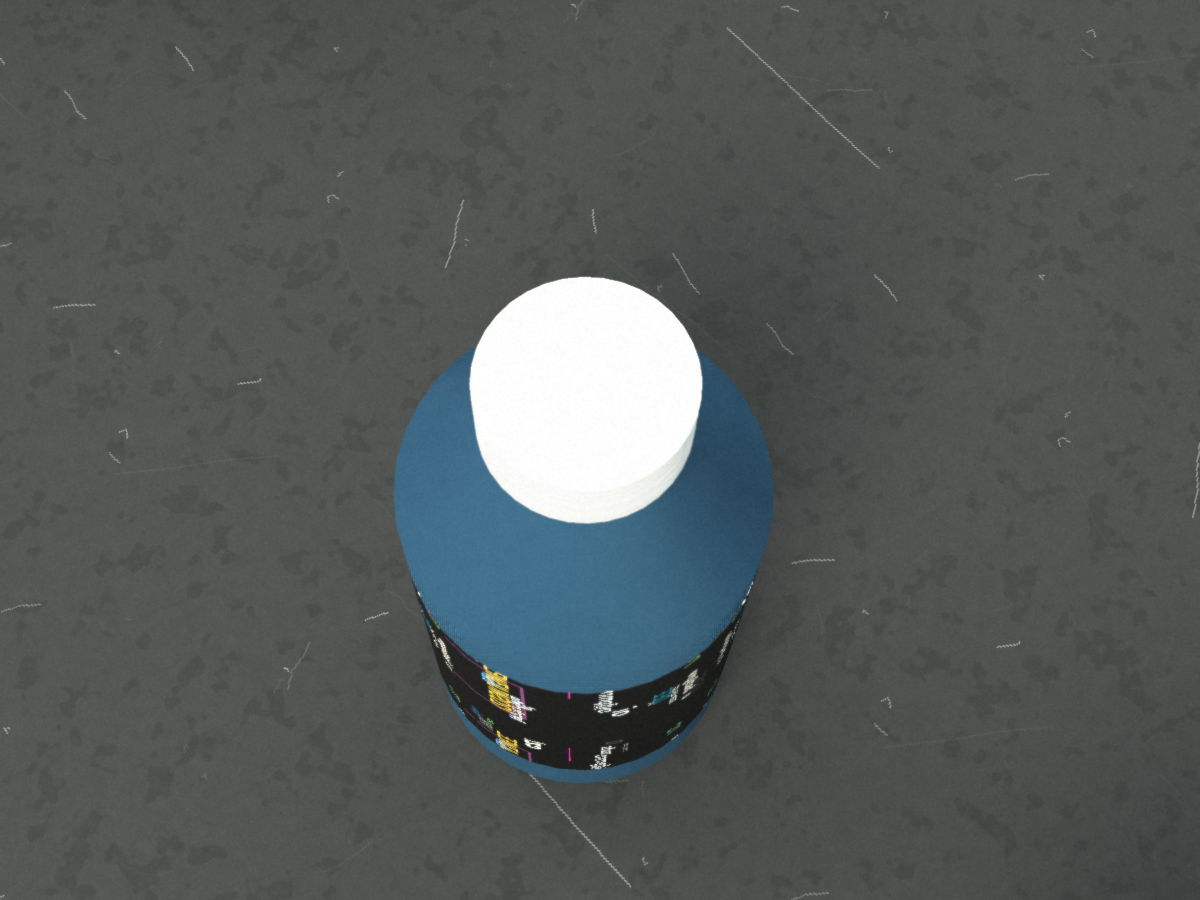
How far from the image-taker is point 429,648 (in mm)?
352

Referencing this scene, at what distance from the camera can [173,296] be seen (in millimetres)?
379

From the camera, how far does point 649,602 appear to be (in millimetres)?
248

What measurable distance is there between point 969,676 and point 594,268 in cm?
11.8

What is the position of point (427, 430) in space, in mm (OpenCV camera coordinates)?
(-26, -3, 259)

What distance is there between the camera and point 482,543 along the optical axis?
0.25 meters

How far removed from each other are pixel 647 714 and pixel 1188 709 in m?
0.12

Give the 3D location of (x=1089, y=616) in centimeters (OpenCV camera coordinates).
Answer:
(10.0, 3.4, 35.7)

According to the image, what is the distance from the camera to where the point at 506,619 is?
0.823ft

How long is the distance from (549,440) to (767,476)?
0.05m

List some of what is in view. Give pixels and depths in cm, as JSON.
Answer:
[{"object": "bottle", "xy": [583, 529], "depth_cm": 23.7}]

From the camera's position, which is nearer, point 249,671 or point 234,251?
point 249,671

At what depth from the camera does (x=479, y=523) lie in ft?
0.80

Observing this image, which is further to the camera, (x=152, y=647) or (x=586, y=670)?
(x=152, y=647)

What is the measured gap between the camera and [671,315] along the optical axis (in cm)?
22.9

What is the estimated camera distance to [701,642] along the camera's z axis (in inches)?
10.35

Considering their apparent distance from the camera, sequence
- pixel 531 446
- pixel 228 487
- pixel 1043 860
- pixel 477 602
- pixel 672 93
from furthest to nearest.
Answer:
pixel 672 93
pixel 228 487
pixel 1043 860
pixel 477 602
pixel 531 446

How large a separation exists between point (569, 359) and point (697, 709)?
0.12 meters
